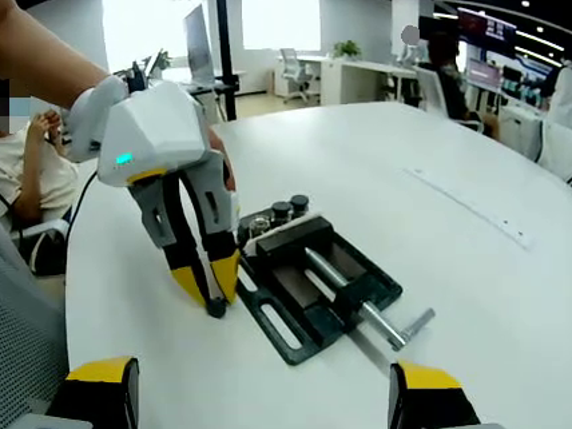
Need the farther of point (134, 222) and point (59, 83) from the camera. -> point (134, 222)
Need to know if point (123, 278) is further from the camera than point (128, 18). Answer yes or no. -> no
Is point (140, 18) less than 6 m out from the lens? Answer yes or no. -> yes
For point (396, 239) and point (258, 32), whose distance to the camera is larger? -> point (258, 32)
